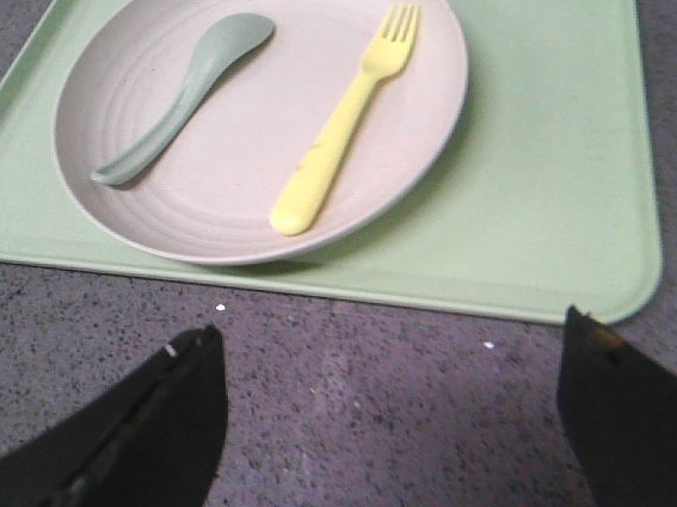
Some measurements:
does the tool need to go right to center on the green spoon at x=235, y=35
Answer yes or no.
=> No.
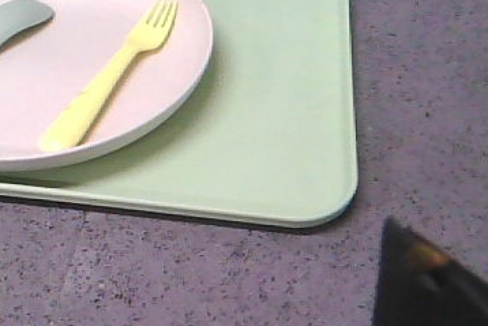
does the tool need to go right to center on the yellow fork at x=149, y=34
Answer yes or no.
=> No.
